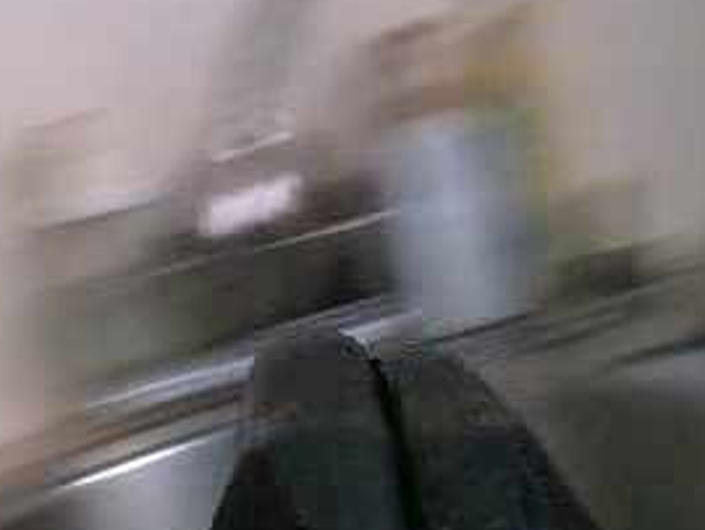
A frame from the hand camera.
### Given point (336, 284) and point (82, 518), return the one farther from the camera.
point (336, 284)

### Camera distance of point (512, 132)? I need it in centimetres. Round it. Digits only.
63

### Estimate the extra distance from the camera to point (349, 166) compared with point (179, 436). I need it in centimetres. Round it. Digits only.
11

### Any idea how far point (349, 166) is from point (221, 103)? I need it in centimetres. Round it. Digits only.
9

### please estimate depth for point (418, 111)
I need it in centimetres. Round it. Digits only.
63

### Can you tell how far point (221, 103) is from the camera? I need it in centimetres. Round it. Digits only.
64

### How much distance lies between point (179, 436) and point (82, 518), point to point? I need it in centimetres. Round it. Digits only.
7

